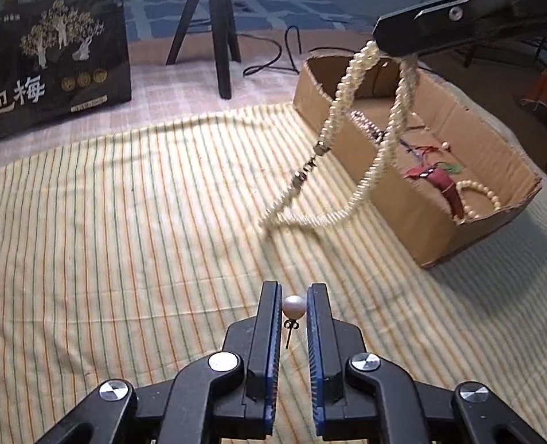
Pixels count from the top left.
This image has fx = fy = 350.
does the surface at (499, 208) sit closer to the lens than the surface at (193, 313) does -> Nope
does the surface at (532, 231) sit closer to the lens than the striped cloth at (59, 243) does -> Nope
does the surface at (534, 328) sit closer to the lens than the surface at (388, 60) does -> Yep
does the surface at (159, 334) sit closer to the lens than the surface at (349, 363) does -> Nope
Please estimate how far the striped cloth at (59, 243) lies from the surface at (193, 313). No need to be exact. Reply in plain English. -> Straight line: 13 centimeters.
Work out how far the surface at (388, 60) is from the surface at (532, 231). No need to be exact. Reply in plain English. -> Roughly 29 centimeters.
